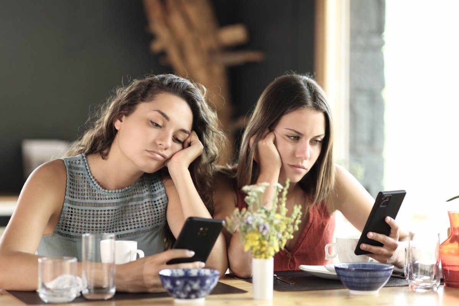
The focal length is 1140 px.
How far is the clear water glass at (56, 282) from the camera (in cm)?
228.2
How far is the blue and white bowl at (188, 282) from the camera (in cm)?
230.2
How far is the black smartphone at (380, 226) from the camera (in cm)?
263.2
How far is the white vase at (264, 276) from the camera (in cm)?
235.8
